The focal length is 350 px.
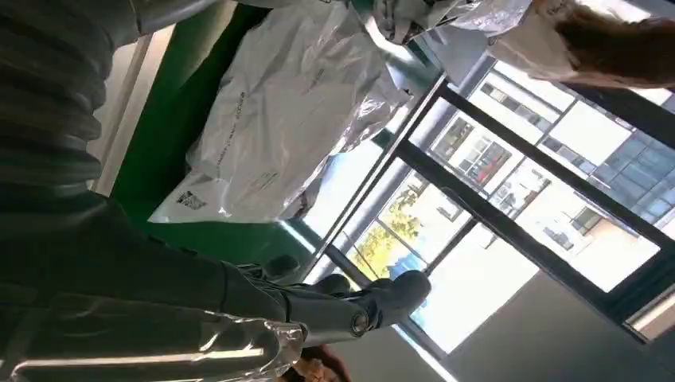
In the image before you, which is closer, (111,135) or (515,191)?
(111,135)

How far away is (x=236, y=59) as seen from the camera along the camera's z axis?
14.40 inches

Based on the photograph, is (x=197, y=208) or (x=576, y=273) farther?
(x=576, y=273)

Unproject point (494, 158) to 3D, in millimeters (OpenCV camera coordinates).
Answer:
(1306, -291, 2860)

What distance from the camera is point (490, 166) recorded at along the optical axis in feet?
9.436

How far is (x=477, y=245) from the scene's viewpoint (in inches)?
116.04

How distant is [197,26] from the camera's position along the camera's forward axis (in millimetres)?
318

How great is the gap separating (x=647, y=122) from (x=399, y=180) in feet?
6.089

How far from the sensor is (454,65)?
2.516ft

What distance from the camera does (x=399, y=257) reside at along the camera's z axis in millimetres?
3343

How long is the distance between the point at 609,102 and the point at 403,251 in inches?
78.58

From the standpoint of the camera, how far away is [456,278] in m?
3.056

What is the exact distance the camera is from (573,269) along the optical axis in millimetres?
2566

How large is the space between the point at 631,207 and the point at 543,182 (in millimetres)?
595

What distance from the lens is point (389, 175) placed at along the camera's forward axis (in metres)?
3.347

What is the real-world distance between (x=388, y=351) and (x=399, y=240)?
1078 millimetres

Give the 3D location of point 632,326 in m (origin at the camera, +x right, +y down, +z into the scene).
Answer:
(2.094, 0.948, 2.425)

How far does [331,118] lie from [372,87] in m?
0.068

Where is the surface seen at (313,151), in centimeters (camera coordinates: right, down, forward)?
(-3.6, -6.1, 49.8)

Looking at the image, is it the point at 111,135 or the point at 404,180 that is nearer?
the point at 111,135

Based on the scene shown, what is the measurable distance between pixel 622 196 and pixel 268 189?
9.772 feet
